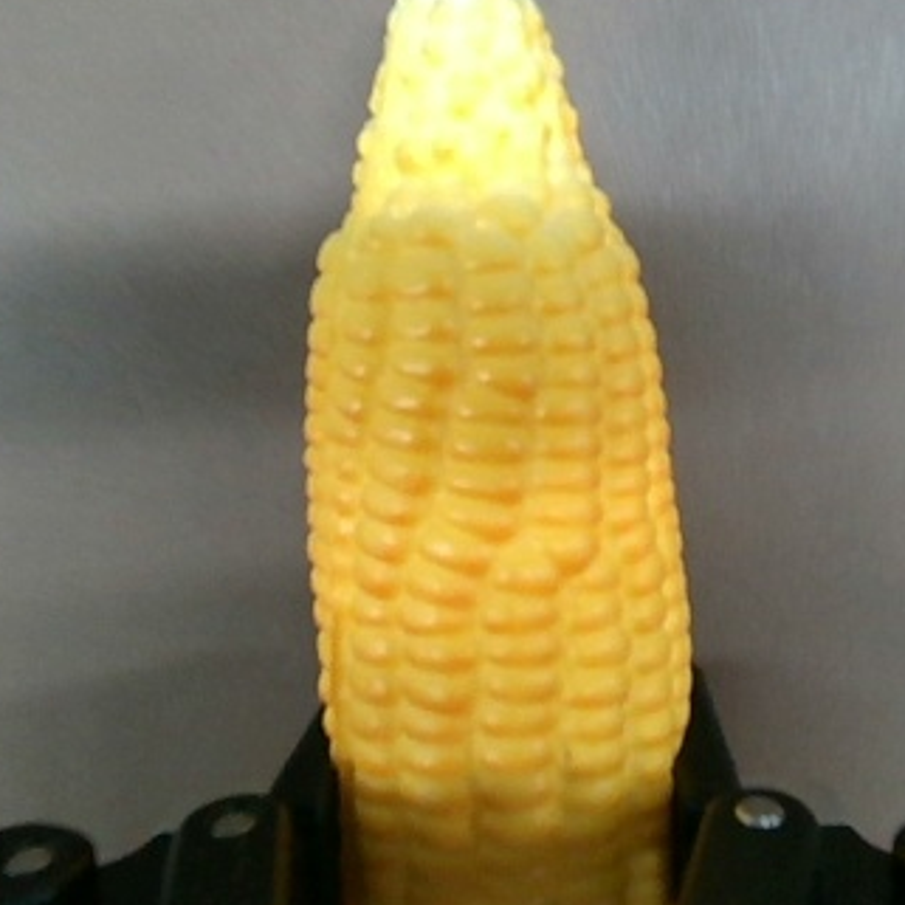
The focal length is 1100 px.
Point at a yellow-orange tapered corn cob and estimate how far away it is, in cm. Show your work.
Location: (491, 500)
Edge pixels: (309, 476), (669, 454)
Size in the image = sqrt((669 - 309)**2 + (476 - 454)**2) = 361 px
True size ~ 4.2 cm
Depth = focal length * true size / size in the image = 1100 * 4.2 / 361 = 12.8 cm
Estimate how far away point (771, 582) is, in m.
0.157
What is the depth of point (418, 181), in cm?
12.1
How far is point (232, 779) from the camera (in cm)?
16.0
